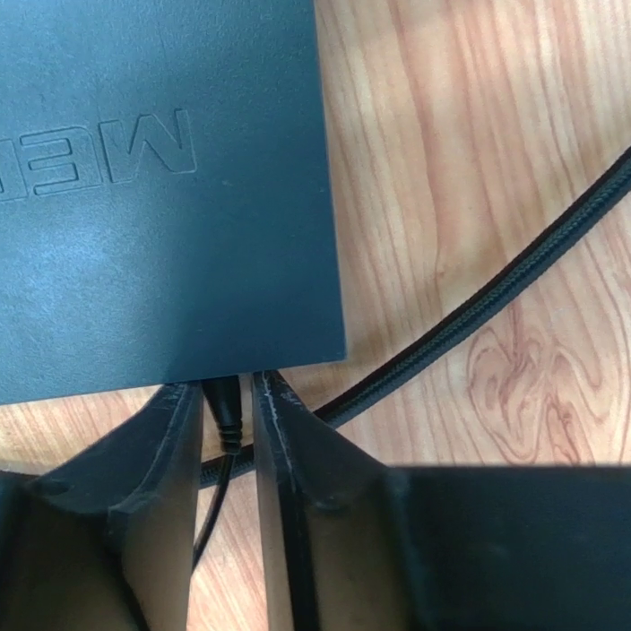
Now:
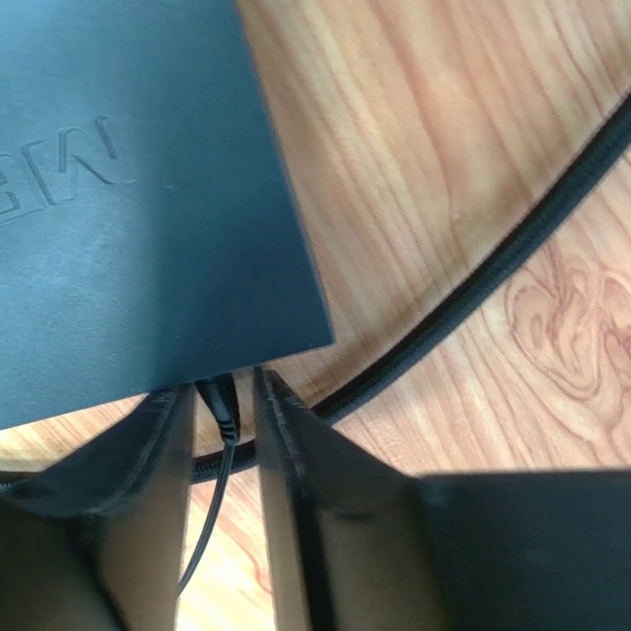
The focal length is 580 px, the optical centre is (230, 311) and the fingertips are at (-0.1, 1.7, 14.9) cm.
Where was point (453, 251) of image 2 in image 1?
[432, 300]
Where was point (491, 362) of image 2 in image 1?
[446, 415]
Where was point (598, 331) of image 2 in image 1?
[542, 402]
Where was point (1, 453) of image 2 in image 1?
out of view
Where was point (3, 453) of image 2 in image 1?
out of view
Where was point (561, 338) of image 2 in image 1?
[510, 403]
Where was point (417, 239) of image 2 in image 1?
[402, 283]
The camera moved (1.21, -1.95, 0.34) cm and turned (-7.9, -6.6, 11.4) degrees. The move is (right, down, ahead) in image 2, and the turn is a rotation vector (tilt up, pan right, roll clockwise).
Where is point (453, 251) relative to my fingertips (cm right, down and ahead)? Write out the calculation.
Same point in image 1: (432, 300)
Lens distortion: small
Corrected for the turn = (432, 300) rotated by (7.9, 6.6, -11.4) degrees = (499, 168)
Shift in y = 168 - 251 = -83 px
Pixels from centre = 168 - 311 = -143 px
Depth = (focal length × move down - pixels from centre × move ahead) / shift = (580 × (-1.95) - (-143) × 0.34) / (-83) = (-1131 - (-48.62)) / (-83) = -1082.38 / (-83) = 13.0 cm
Right of the camera = (x - centre x) × depth / focal length = (453 - 230) × 13.0 / 580 = 5.0 cm
Down from the camera = (y - centre y) × depth / focal length = (251 - 311) × 13.0 / 580 = -1.3 cm
From the fingertips = (right, down, depth) - fingertips = (5.0, -1.3, 13.0) - (-0.1, 1.7, 14.9) = (5.1, -3.0, -1.9) cm
Between the fingers? no
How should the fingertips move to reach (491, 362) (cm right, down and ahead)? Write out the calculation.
Same point in image 1: (446, 415)
Lens distortion: small
Corrected for the turn = (446, 415) rotated by (7.9, 6.6, -11.4) degrees = (532, 284)
Shift in y = 284 - 362 = -78 px
Pixels from centre = 284 - 311 = -27 px
Depth = (focal length × move down - pixels from centre × move ahead) / shift = (580 × (-1.95) - (-27) × 0.34) / (-78) = (-1131 - (-9.18)) / (-78) = -1121.82 / (-78) = 14.4 cm
Right of the camera = (x - centre x) × depth / focal length = (491 - 230) × 14.4 / 580 = 6.5 cm
Down from the camera = (y - centre y) × depth / focal length = (362 - 311) × 14.4 / 580 = 1.3 cm
From the fingertips = (right, down, depth) - fingertips = (6.5, 1.3, 14.4) - (-0.1, 1.7, 14.9) = (6.6, -0.4, -0.5) cm
Between the fingers? no
